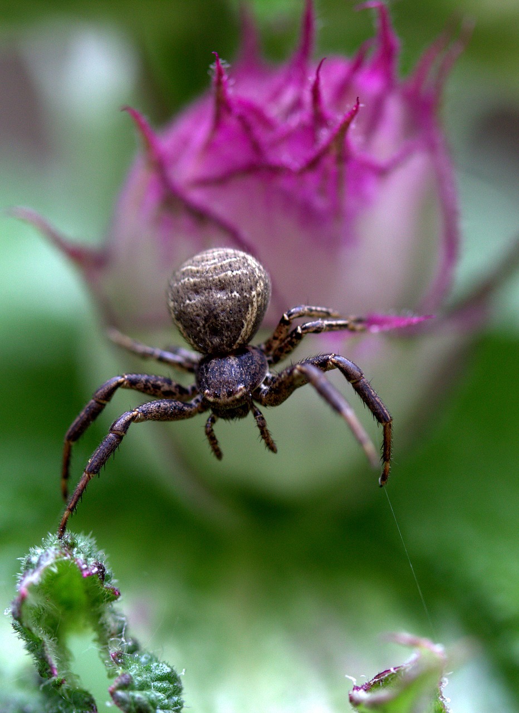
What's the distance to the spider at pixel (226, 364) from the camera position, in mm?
approx. 46 mm

